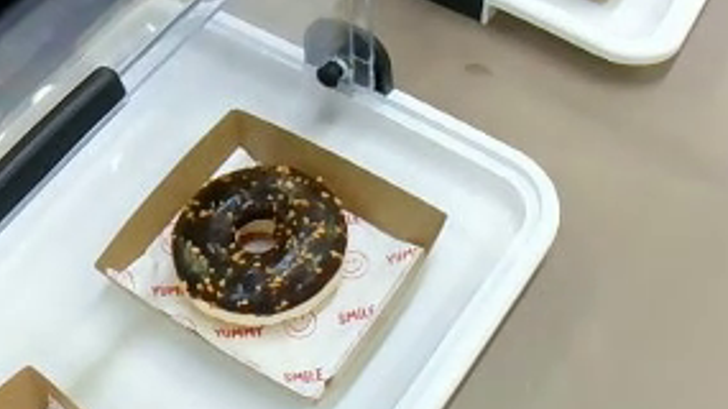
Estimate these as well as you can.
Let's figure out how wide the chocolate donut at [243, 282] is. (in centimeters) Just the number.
9.1

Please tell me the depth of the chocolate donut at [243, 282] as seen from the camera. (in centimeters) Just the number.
47.4

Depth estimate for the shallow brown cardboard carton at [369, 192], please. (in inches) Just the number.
19.9

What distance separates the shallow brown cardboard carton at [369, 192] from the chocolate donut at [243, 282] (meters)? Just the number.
0.091

